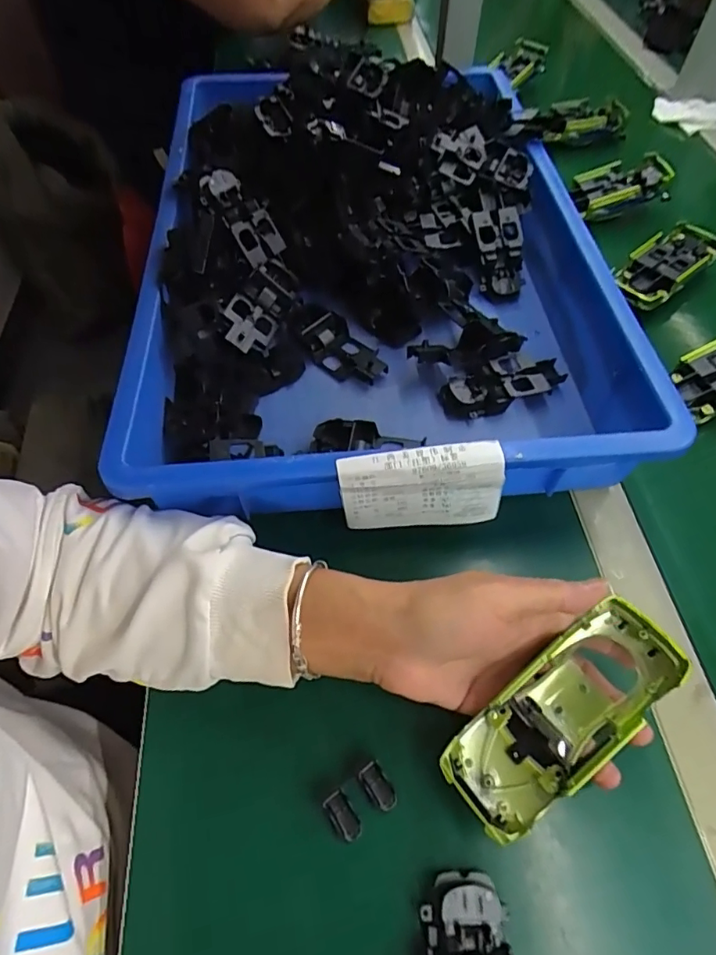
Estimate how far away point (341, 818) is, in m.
0.268
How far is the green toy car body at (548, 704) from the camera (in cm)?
27.6
